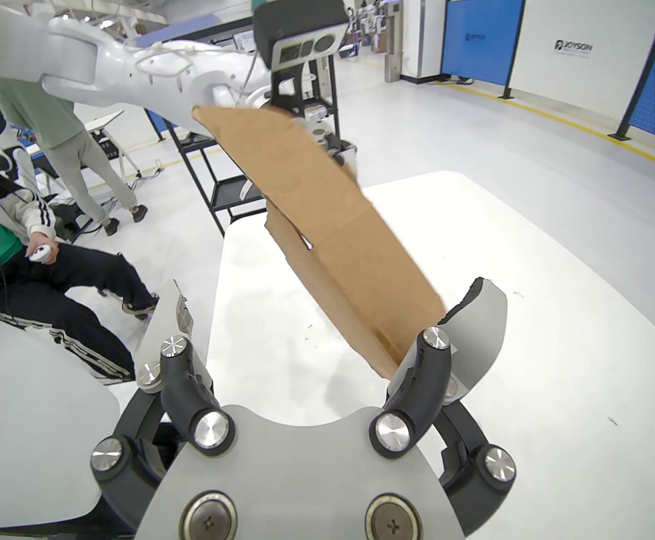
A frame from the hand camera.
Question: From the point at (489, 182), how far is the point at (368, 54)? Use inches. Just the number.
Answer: 178.7

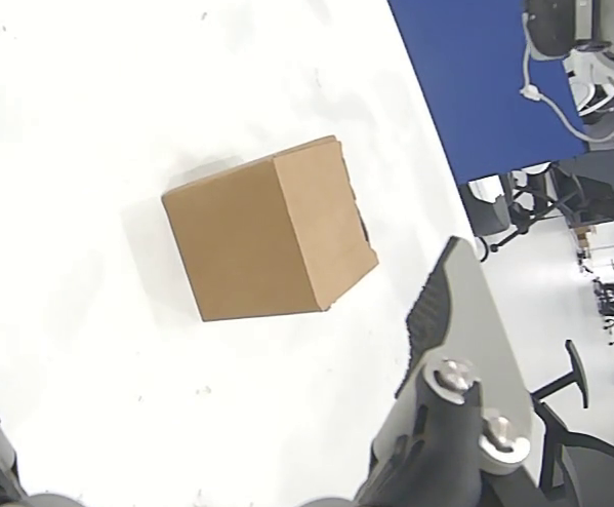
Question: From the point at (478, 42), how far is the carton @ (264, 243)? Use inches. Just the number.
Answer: 55.8

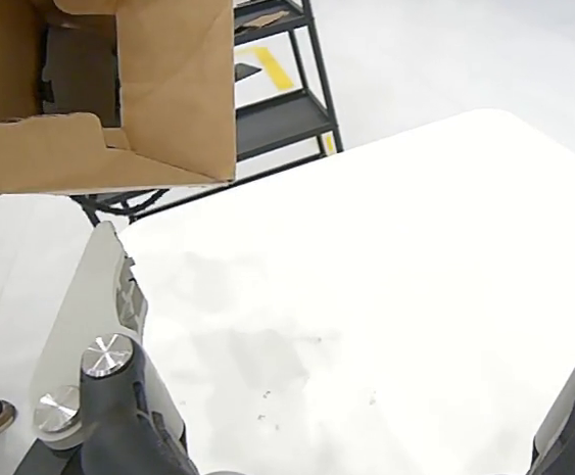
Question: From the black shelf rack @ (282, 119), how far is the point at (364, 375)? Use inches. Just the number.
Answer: 51.0

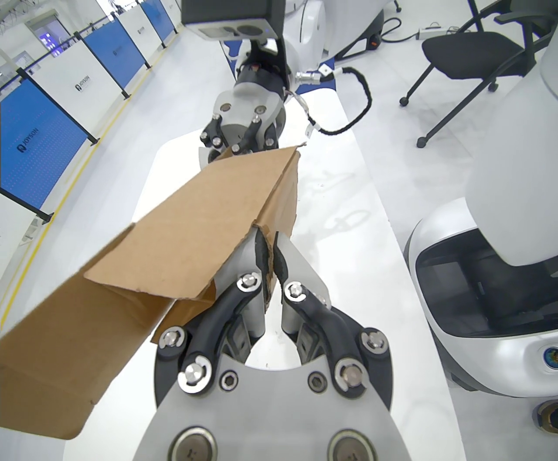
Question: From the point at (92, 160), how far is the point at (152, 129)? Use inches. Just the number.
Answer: 39.9

